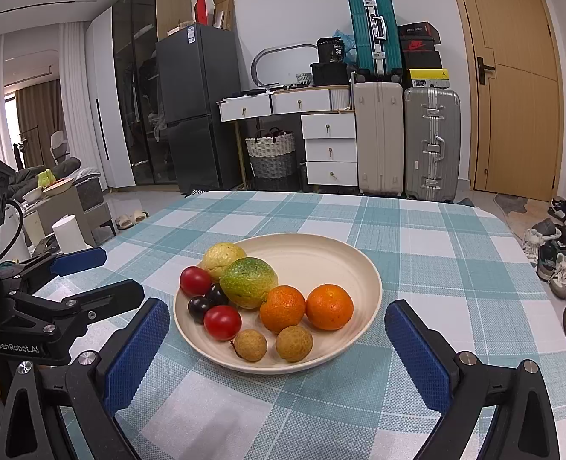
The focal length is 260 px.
What is the depth value of pixel x=143, y=176?
1) 374 cm
2) 172 cm
3) 254 cm
3
Along the viewing direction, how far away is pixel x=111, y=321?
1) 11 cm
2) 24 cm
3) 35 cm
4) 16 cm
2
quick q: pixel x=483, y=304 farther from cam than pixel x=80, y=77?
1) No
2) Yes
1
More than 80 cm between the camera and pixel x=209, y=53?
1) Yes
2) No
1
Find the depth of pixel x=379, y=105.
1) 193 cm
2) 132 cm
2
What depth would a depth sensor at the camera report for pixel x=333, y=81?
1) 263 cm
2) 142 cm
2
Work out how far pixel x=379, y=105 is from pixel x=111, y=321.
1) 266 cm
2) 155 cm
2
